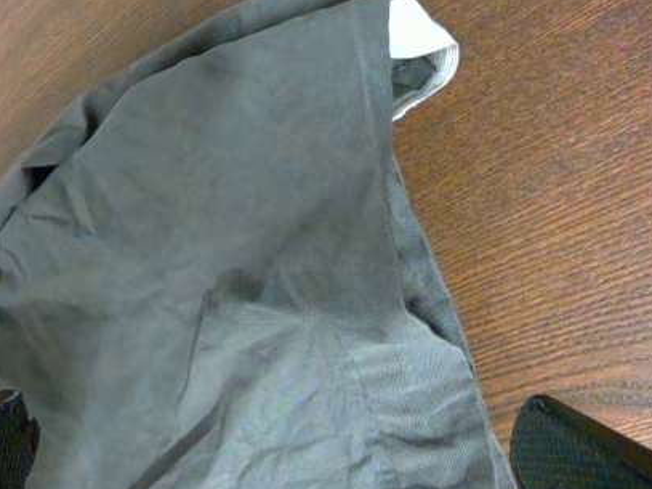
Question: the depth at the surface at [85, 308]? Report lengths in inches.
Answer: 10.9

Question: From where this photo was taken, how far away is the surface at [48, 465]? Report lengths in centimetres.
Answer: 29.2

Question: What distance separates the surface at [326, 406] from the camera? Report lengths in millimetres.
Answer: 231

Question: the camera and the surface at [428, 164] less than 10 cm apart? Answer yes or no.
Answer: no

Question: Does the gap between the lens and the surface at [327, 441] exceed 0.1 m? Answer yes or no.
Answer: yes

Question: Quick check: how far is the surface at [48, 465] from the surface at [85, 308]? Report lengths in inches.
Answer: 3.9

